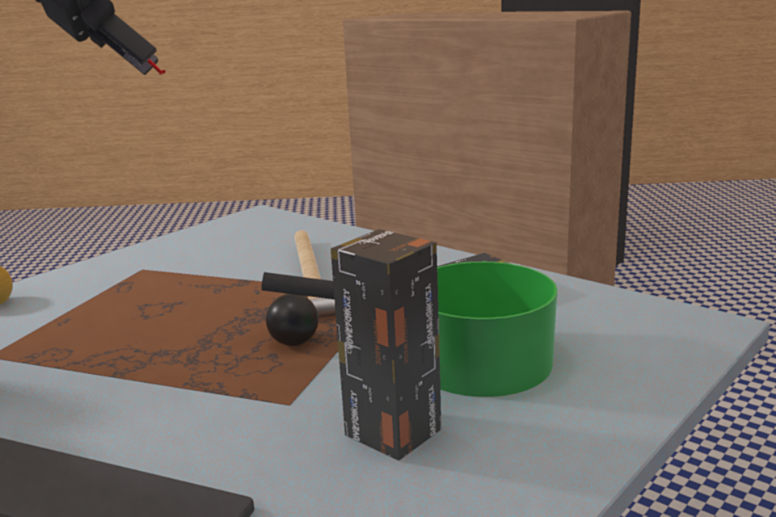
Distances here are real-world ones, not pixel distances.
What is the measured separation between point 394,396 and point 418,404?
40mm

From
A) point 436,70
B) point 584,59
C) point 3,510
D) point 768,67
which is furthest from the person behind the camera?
point 768,67

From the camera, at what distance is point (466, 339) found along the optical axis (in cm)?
81.1

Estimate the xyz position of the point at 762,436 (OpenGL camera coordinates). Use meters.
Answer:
(1.014, -0.482, -2.069)

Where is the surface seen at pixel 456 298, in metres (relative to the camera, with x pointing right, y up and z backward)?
(0.086, -0.051, -0.966)

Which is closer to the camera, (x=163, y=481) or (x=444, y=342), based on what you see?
(x=163, y=481)

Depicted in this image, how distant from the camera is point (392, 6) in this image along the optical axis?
13.635ft

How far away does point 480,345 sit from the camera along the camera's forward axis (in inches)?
31.91

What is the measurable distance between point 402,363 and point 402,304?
57 mm

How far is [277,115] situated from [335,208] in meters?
0.639

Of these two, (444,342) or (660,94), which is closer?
(444,342)

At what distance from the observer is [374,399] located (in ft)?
2.385

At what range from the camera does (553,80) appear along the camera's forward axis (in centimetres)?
190.4

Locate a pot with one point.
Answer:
(478,342)

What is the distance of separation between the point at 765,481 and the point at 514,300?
131.8cm

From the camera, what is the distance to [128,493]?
684 millimetres

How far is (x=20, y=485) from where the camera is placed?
0.703 m

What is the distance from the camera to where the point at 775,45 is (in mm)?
4196
